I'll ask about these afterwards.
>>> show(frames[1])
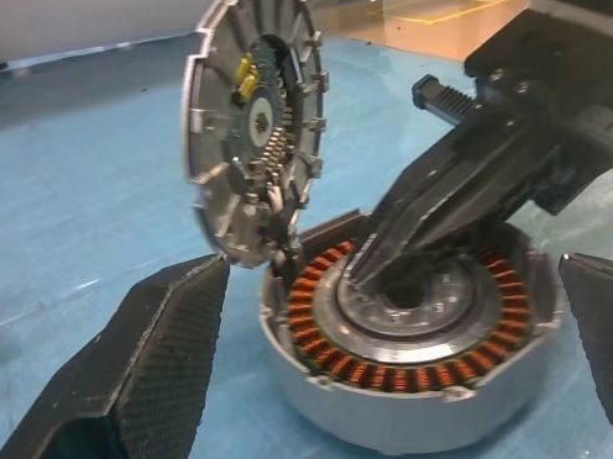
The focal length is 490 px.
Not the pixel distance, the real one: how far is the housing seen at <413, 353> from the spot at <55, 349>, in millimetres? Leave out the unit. 139
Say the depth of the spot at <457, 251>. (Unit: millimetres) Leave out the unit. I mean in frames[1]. 156
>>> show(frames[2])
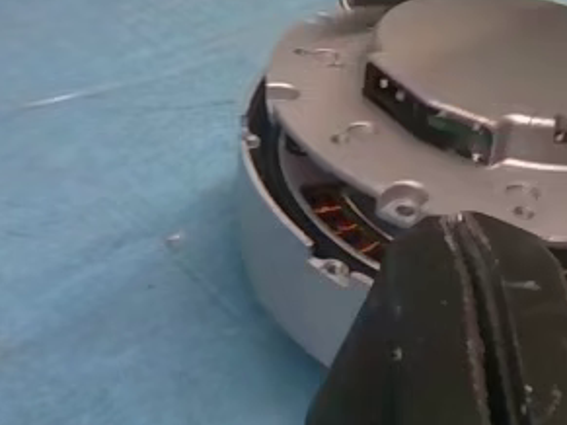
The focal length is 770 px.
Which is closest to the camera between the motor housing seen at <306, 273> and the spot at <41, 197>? motor housing seen at <306, 273>
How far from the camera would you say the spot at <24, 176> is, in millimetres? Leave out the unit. 175
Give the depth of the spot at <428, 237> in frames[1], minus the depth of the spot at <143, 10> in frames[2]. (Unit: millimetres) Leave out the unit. -93
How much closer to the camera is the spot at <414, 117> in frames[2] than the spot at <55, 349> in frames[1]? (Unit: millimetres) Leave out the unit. 71
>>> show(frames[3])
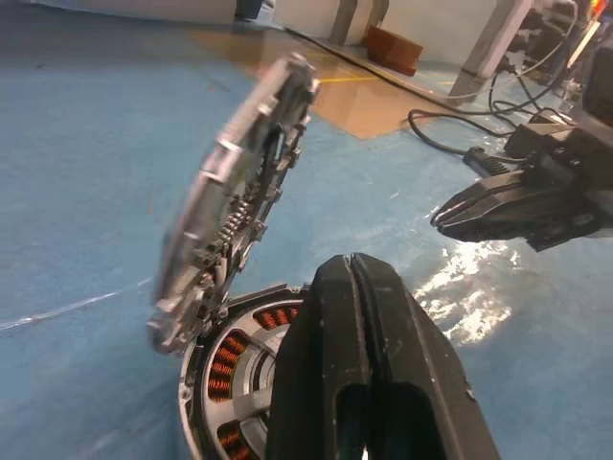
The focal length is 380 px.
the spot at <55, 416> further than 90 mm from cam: yes
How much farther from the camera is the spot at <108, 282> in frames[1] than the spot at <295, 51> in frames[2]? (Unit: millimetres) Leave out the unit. 84
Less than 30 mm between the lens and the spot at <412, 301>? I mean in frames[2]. no
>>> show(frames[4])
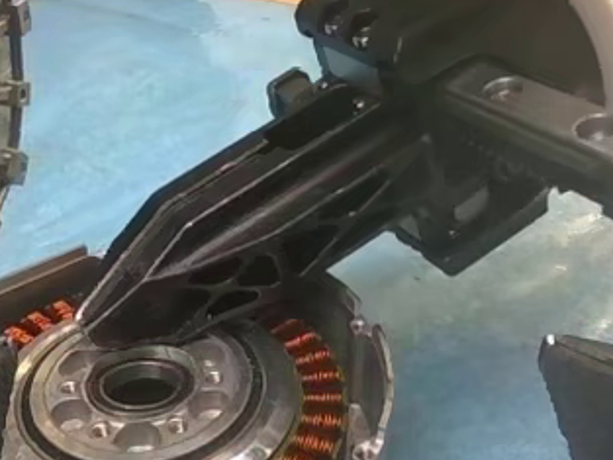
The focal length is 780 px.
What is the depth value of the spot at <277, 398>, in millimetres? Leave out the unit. 141
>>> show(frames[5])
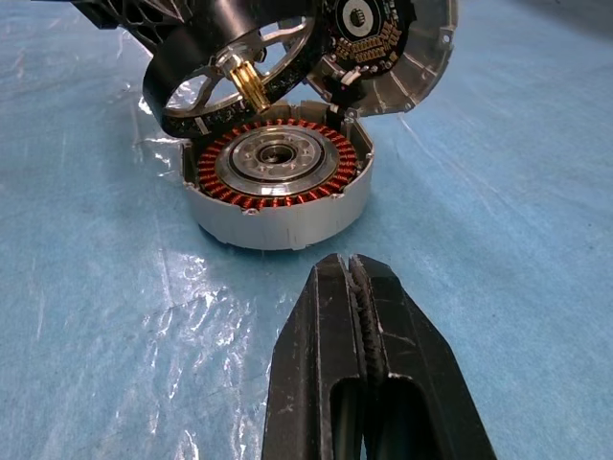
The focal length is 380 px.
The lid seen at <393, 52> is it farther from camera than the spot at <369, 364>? yes
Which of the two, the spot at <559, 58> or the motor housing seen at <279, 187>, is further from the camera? spot at <559, 58>
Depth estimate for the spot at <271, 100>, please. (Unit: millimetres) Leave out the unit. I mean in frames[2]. 131
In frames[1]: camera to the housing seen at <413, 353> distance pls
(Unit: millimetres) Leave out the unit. 136
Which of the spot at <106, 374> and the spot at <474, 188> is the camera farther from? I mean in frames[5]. spot at <474, 188>
